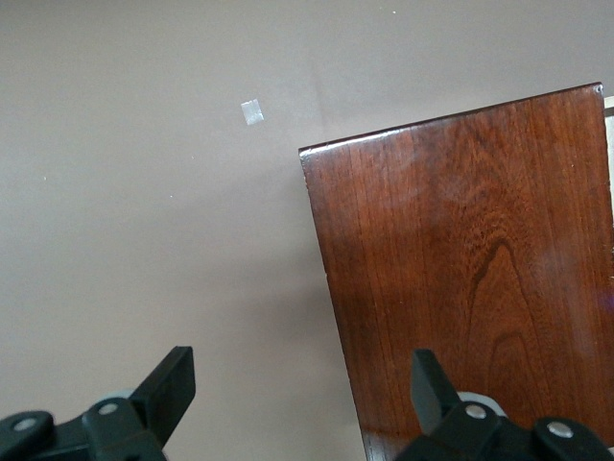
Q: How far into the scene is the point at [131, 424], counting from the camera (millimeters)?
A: 101 millimeters
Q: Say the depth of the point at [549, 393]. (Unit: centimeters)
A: 35 centimeters
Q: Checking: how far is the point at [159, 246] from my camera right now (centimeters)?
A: 55 centimeters
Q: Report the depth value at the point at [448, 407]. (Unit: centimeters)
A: 11 centimeters
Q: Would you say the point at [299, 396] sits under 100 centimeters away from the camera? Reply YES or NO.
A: YES
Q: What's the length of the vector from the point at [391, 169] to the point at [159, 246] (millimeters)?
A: 379 millimeters
